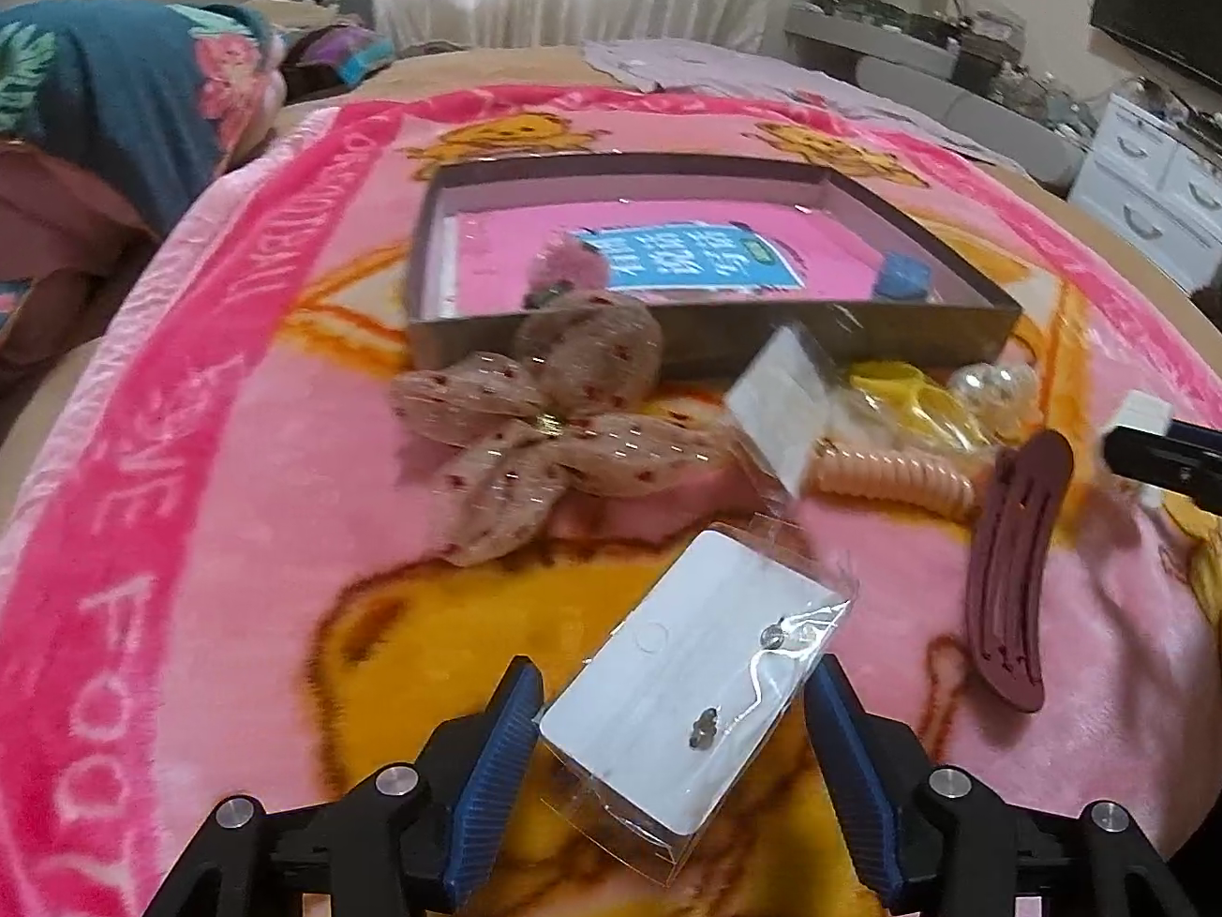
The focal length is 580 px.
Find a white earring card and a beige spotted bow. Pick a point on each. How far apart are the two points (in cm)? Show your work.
White earring card: at (695, 689), depth ≈ 11.2 cm
Beige spotted bow: at (550, 422), depth ≈ 18.3 cm
Difference across the image ≈ 8.0 cm
Depth difference = 18.3 − 11.2 = 7.1 cm
Distance = √(difference across the image² + depth difference²) = √(8.0² + 7.1²) = 10.7 cm
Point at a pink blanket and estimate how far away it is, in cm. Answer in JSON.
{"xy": [203, 534], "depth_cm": 16.1}
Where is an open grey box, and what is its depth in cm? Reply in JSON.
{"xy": [859, 333], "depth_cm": 23.7}
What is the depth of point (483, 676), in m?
0.141
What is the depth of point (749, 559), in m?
0.132
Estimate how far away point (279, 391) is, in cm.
21.3
